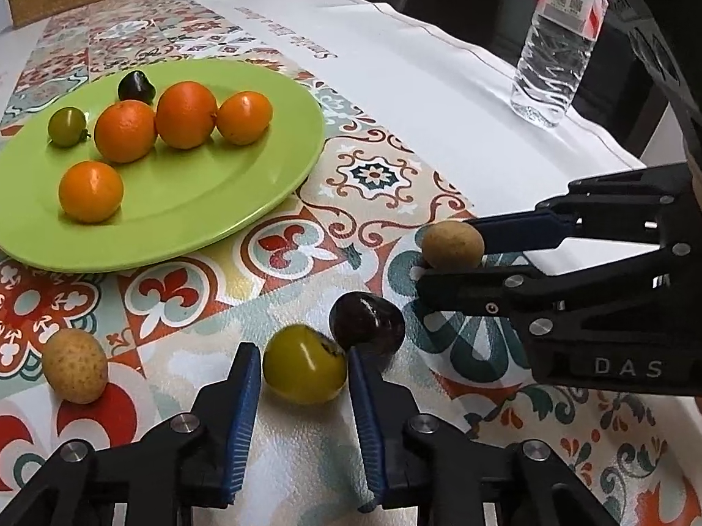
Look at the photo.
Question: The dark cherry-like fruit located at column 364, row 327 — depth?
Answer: about 12.0 cm

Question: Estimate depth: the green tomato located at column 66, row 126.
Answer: about 20.1 cm

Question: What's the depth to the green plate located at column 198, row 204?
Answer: about 17.1 cm

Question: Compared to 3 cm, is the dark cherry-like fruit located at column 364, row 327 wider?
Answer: no

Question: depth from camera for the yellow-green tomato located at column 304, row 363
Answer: about 11.1 cm

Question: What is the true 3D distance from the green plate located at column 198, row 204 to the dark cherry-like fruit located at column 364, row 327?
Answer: about 9.8 cm

